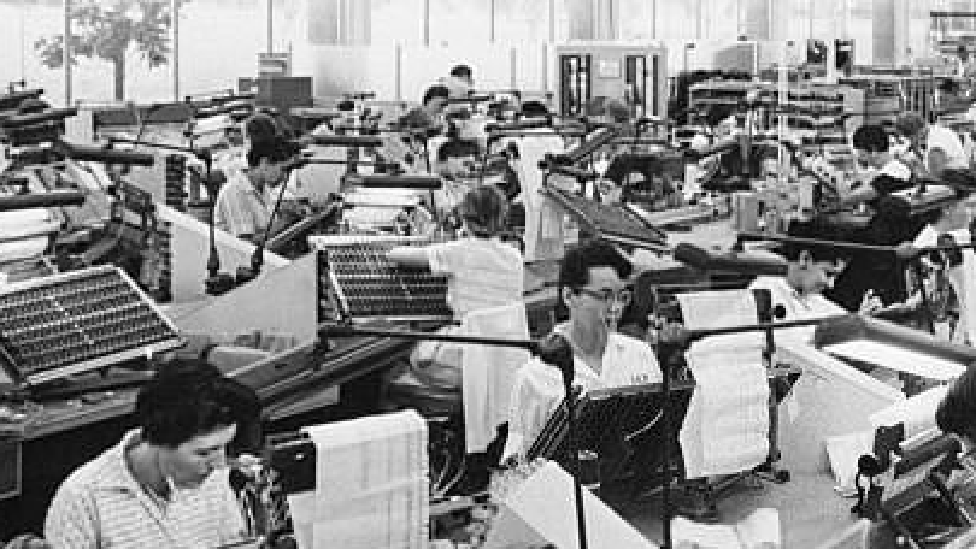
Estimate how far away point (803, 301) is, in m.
6.16
